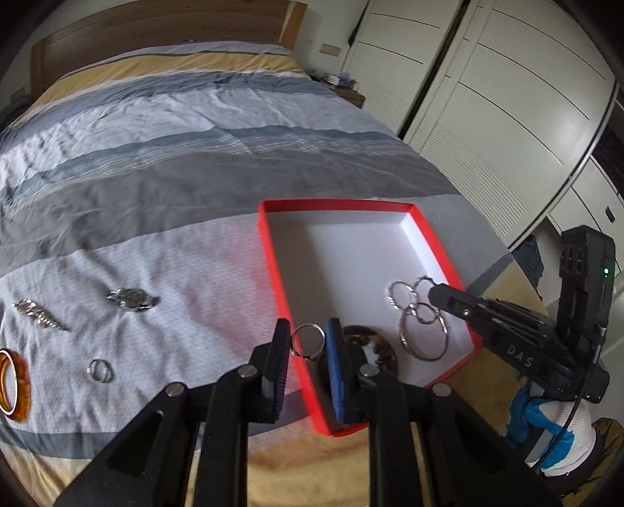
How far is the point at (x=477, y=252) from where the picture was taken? 356 mm.
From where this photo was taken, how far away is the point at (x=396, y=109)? 1217 mm.
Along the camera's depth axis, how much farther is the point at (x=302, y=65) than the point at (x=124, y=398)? 1212 mm.
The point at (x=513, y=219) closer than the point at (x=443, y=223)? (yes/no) No.
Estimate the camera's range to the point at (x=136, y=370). 138 mm.
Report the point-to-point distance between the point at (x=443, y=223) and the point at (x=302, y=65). 1718 mm.
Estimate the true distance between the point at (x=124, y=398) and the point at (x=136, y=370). 27 mm.
